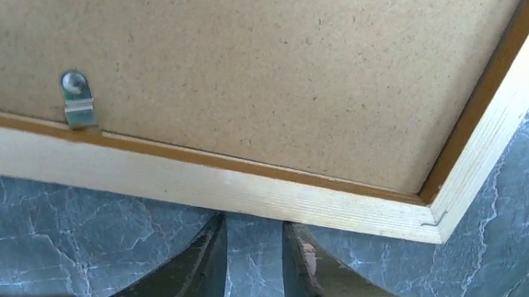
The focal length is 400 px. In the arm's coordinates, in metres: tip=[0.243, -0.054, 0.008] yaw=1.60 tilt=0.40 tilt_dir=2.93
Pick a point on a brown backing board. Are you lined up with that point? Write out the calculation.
Brown backing board: pixel (242, 50)
Where the gripper would land: (252, 216)
Gap right in the picture ≈ -0.002 m
Gap up in the picture ≈ 0.064 m
Picture right, in the arm's axes = (cos(yaw), sin(yaw)) = (cos(1.60), sin(1.60)) = (-0.029, 1.000)
Picture up, in the arm's axes = (-sin(yaw), cos(yaw)) = (-1.000, -0.029)
Move = gap right * picture right + gap up * picture up = -0.002 * (-0.029, 1.000) + 0.064 * (-1.000, -0.029) = (-0.064, -0.004) m
New position = tip + move = (0.243, -0.054) + (-0.064, -0.004) = (0.179, -0.058) m
Distance to move = sqrt((-0.064)^2 + (-0.004)^2) = 0.064 m
Lined up (within 0.02 m)? 0.064 >= 0.02, so no
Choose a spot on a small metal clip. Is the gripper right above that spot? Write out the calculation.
Small metal clip: pixel (80, 110)
Where the gripper would land: (252, 216)
Gap right in the picture ≈ -0.049 m
Gap up in the picture ≈ 0.049 m
Picture right, in the arm's axes = (cos(yaw), sin(yaw)) = (cos(1.60), sin(1.60)) = (-0.029, 1.000)
Picture up, in the arm's axes = (-sin(yaw), cos(yaw)) = (-1.000, -0.029)
Move = gap right * picture right + gap up * picture up = -0.049 * (-0.029, 1.000) + 0.049 * (-1.000, -0.029) = (-0.048, -0.050) m
New position = tip + move = (0.243, -0.054) + (-0.048, -0.050) = (0.195, -0.104) m
Distance to move = sqrt((-0.048)^2 + (-0.050)^2) = 0.069 m
Lined up (within 0.02 m)? 0.069 >= 0.02, so no
